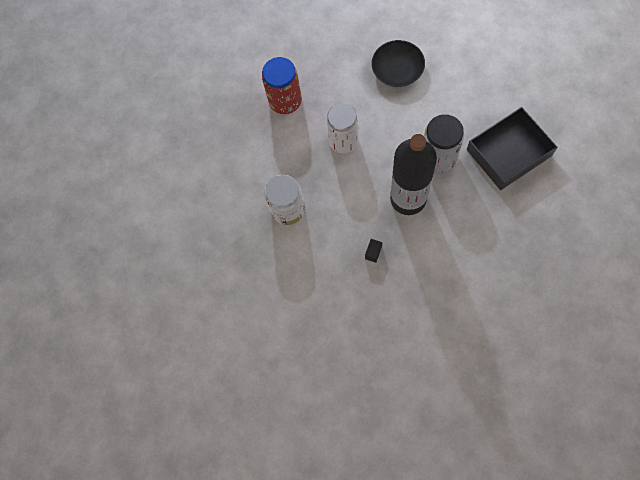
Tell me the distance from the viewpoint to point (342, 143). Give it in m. 1.57m from the camera.
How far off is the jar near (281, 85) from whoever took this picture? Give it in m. That's 1.54m.
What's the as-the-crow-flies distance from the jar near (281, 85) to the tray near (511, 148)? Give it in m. It comes to 0.58m.
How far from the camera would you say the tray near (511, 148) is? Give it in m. Roughly 1.60m.
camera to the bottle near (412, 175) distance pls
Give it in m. The bottle near (412, 175) sits about 1.35m away.
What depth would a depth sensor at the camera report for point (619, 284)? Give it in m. It's 1.49m away.
